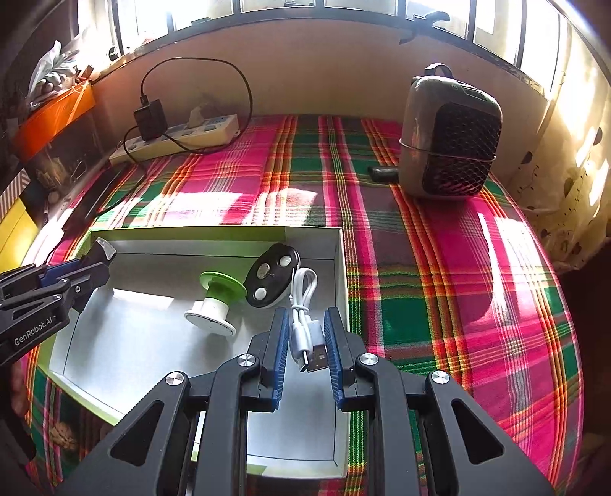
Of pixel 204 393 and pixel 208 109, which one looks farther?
pixel 208 109

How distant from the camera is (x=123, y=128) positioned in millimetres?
377

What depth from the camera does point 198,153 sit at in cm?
30.1

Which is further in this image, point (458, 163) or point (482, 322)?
point (458, 163)

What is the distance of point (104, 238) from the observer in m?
0.17

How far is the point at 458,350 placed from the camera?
0.13 metres

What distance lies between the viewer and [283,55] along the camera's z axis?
0.29 m

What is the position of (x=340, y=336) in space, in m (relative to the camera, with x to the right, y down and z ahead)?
(0.015, 0.032, 0.090)

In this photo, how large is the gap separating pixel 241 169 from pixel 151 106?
0.23 meters

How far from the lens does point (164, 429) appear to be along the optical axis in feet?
0.14

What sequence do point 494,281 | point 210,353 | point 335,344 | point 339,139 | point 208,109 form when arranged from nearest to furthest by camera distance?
point 335,344 < point 210,353 < point 494,281 < point 339,139 < point 208,109

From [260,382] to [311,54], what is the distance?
0.44 m

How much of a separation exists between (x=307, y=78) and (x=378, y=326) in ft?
1.33

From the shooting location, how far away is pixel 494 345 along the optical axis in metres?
0.13

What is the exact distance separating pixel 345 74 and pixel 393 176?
0.782 feet

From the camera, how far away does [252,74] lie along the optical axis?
1.058 feet

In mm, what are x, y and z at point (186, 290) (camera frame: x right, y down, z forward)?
(-91, 27, 165)

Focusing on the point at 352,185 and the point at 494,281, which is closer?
the point at 494,281

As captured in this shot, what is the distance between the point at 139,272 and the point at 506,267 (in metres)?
0.35

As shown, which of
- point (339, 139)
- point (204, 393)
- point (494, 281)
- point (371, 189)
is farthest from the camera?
point (339, 139)

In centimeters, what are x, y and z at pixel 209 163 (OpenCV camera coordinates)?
(-12.7, -12.4, 27.9)

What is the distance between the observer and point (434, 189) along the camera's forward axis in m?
0.20

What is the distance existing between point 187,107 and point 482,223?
539 millimetres
